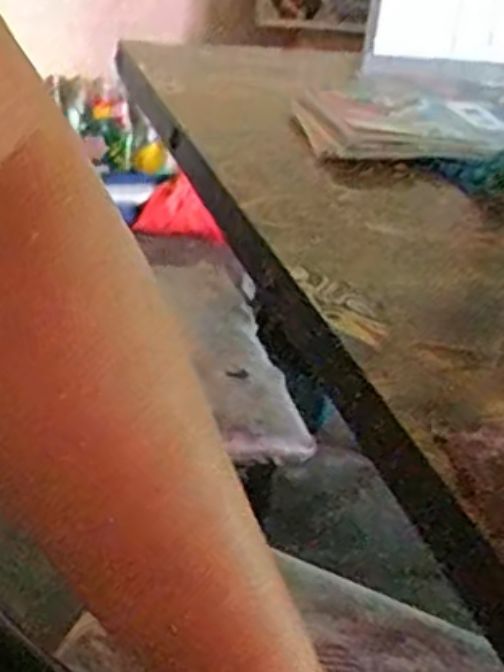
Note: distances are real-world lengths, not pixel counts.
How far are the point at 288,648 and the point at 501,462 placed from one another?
11.19 inches

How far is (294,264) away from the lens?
755mm

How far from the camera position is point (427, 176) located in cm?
106.0

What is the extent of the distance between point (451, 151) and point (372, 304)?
39.7 centimetres

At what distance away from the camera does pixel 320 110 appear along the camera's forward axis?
1.171 meters

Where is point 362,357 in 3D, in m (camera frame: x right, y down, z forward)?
(0.078, 0.017, 0.649)

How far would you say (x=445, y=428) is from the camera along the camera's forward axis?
0.569 metres

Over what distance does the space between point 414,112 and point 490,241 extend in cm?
39.0

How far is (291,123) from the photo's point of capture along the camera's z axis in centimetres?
118.9

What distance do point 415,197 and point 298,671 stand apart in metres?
0.767

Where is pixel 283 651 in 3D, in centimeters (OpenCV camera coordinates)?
(1.0, 9.7, 27.2)

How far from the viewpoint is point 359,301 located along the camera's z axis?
0.711 meters

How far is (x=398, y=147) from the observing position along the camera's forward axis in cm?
110.9

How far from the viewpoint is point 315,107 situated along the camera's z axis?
46.64 inches

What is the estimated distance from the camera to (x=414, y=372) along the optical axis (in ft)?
2.106

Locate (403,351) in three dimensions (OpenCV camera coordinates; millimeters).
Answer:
(107, 12, 653)
